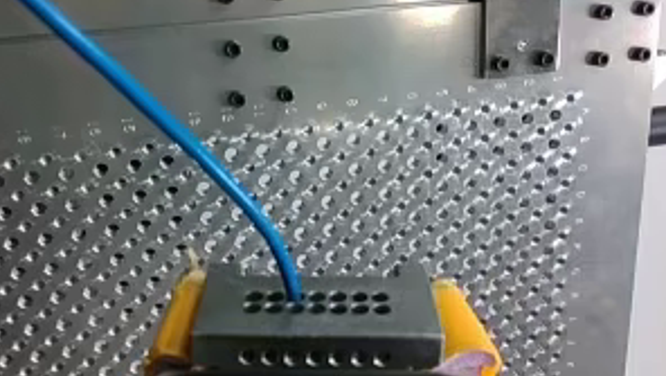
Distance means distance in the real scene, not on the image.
I want to know how far pixel column 464, row 224 is from pixel column 633, row 104. No need to be exact. -> ~14 cm
In terms of distance from the camera, does pixel column 633, row 104 exceed pixel column 295, row 5? -> yes
Kindly provide the distance between pixel column 491, row 118 and pixel column 154, row 314. No need to be exact. -> ~26 cm
How far are pixel column 295, row 5 and pixel column 5, row 28 from each other? No need to be exact. -> ~16 cm
Estimate the camera's range to pixel column 491, row 118. No need to be exact. -> ~46 cm
